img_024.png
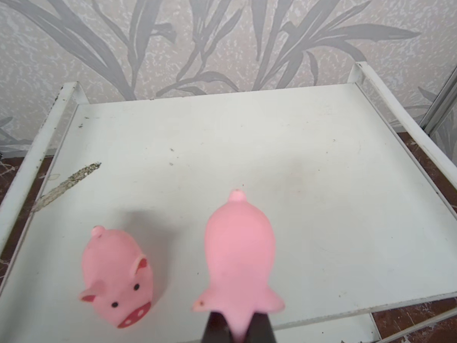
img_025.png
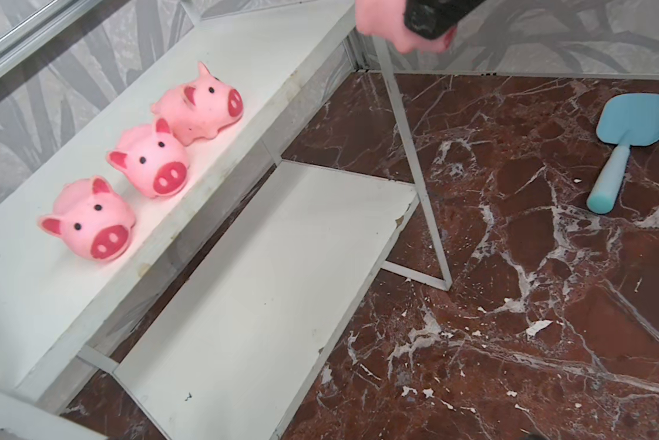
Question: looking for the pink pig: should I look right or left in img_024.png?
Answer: Left.

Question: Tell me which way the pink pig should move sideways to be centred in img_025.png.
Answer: Right.

